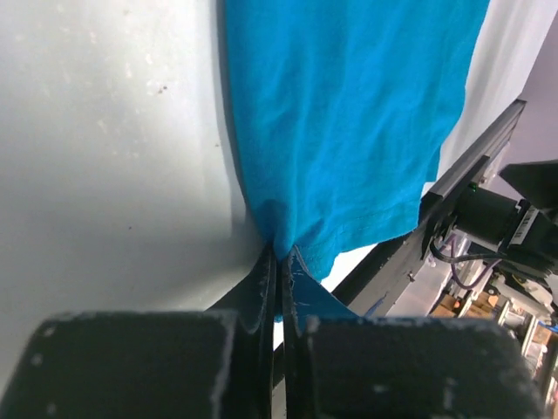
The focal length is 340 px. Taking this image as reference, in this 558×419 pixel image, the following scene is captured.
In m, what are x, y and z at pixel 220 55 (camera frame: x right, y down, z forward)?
(-0.017, -0.041, 0.089)

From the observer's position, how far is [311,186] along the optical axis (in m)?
0.142

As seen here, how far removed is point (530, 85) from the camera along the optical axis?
60.9 centimetres

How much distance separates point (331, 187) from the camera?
0.155m

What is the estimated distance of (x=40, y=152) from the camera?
6.6 centimetres

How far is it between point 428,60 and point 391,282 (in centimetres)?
24.3

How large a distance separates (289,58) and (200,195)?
5.0 centimetres

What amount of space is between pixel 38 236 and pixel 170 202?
0.108 feet

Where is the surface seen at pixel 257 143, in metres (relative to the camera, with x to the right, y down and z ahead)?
(-0.009, -0.022, 0.110)

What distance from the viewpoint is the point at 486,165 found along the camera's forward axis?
1.638 ft

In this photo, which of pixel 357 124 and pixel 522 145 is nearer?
pixel 357 124

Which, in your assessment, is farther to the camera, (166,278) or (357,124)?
(357,124)

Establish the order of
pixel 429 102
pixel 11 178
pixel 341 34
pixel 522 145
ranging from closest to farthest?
1. pixel 11 178
2. pixel 341 34
3. pixel 429 102
4. pixel 522 145

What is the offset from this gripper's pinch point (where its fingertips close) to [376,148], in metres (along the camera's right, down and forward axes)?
(0.047, -0.049, 0.021)

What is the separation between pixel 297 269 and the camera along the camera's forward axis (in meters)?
0.110

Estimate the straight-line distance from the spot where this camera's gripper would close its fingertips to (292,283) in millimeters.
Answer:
52

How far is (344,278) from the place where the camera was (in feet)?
0.864

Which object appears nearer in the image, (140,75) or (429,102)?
(140,75)

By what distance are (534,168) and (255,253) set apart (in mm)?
294

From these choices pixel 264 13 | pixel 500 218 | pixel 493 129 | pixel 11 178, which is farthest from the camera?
pixel 493 129

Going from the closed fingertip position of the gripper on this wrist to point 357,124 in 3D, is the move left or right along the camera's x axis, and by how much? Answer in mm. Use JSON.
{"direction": "right", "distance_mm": 34}

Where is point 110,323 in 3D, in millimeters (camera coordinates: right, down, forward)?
(-17, 11, 33)

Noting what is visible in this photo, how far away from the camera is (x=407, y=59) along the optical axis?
161 millimetres

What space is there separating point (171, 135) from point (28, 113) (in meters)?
0.032

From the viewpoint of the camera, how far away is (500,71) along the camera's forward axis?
35.5cm

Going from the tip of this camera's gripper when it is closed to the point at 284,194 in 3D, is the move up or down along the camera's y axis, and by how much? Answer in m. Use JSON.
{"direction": "up", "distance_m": 0.024}

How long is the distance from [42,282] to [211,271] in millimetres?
56
